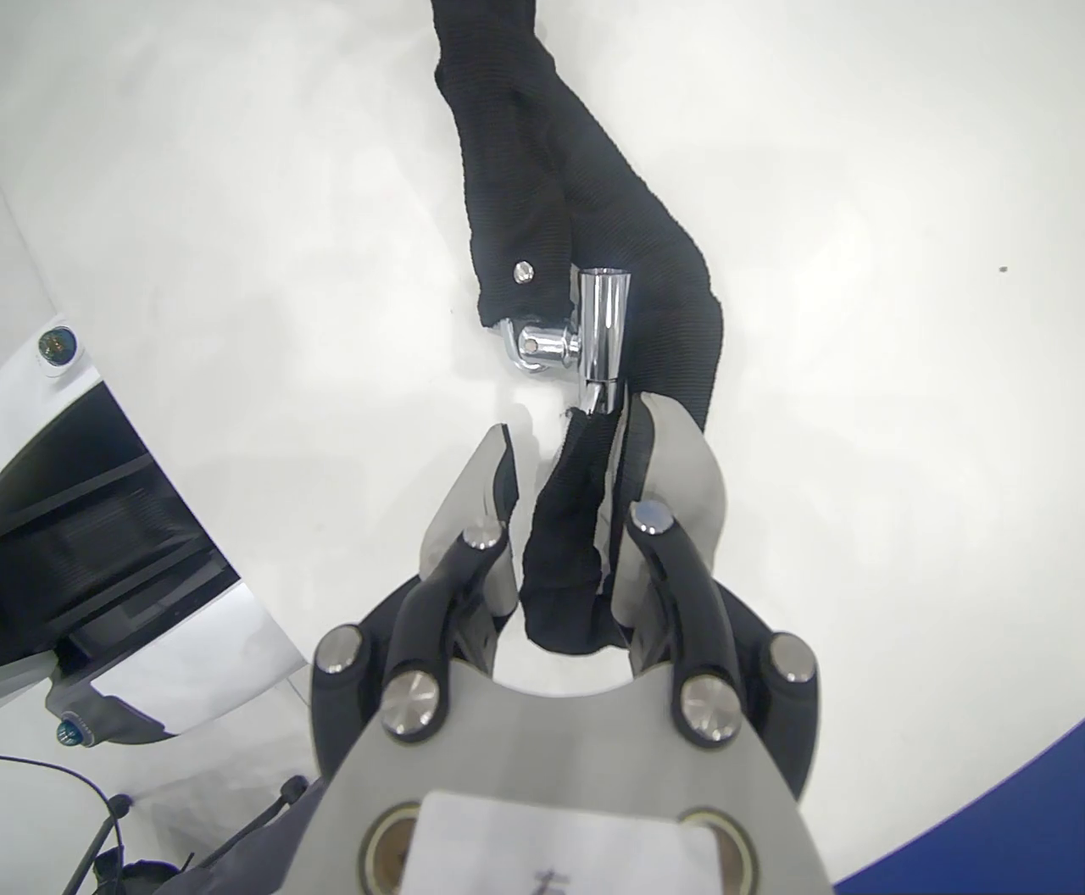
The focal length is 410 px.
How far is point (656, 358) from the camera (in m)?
0.14
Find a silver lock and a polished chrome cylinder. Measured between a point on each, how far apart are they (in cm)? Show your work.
Silver lock: at (589, 343), depth ≈ 13.3 cm
Polished chrome cylinder: at (604, 287), depth ≈ 12.7 cm
Offset in the image plane ≈ 1.7 cm
Depth offset = 13.3 - 12.7 = 0.6 cm
Total distance = sqrt(offset in the image plane^2 + depth offset^2) = sqrt(1.7^2 + 0.6^2) = 1.8 cm
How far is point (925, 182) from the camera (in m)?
0.14
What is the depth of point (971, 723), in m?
0.17
